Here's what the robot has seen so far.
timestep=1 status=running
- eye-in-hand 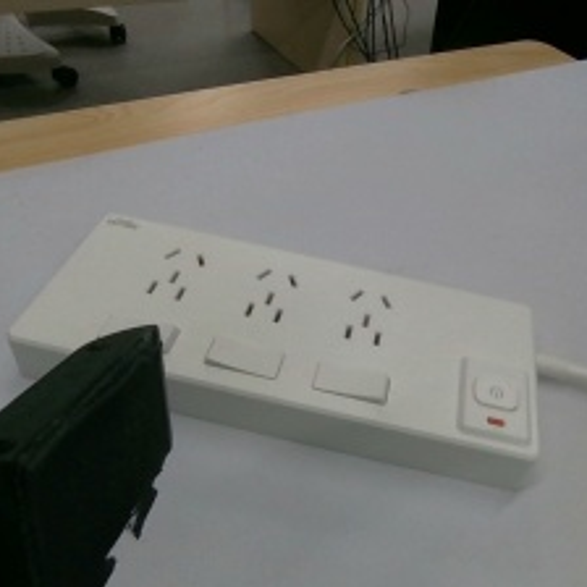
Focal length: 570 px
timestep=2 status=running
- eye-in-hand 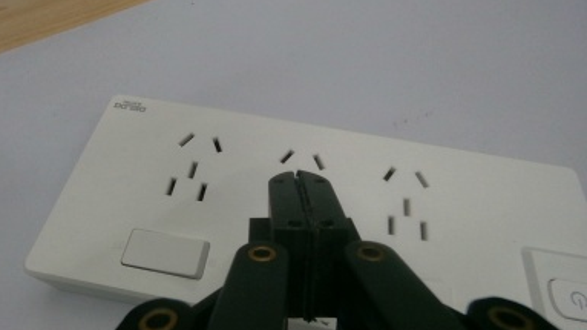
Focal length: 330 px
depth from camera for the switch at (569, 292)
11.9cm.
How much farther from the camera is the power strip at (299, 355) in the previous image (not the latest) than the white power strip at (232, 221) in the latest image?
10.6cm.
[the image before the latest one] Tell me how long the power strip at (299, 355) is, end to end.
21.3cm.
